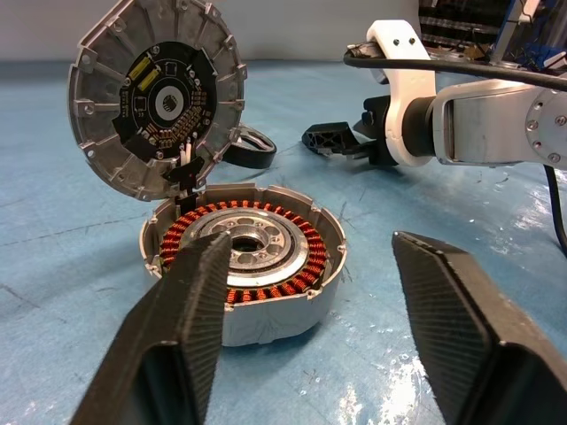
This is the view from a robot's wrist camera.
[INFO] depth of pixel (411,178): 32.0 cm
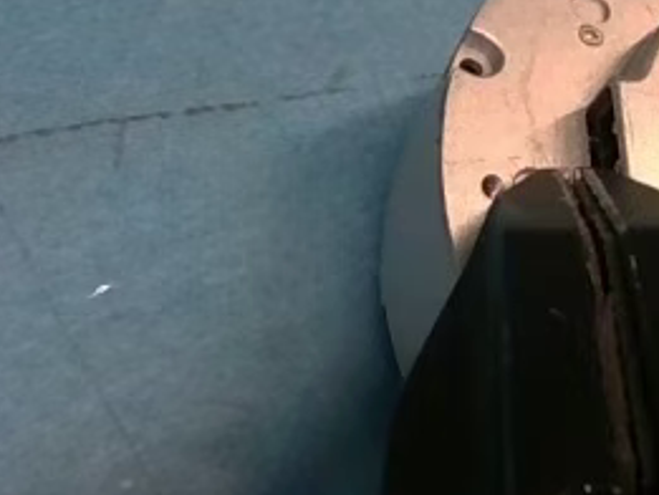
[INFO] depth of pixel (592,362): 6.9 cm
